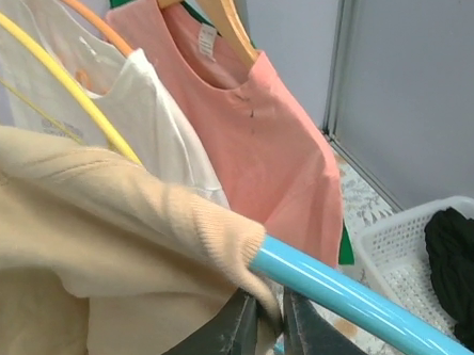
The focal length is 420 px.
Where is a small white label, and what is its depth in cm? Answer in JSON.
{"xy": [206, 35], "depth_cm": 49.0}
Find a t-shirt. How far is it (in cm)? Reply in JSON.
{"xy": [272, 160], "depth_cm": 50.7}
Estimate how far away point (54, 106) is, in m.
0.54
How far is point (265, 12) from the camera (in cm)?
77.4
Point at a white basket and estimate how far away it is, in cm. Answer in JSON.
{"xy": [392, 247], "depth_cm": 75.2}
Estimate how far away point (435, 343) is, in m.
0.13
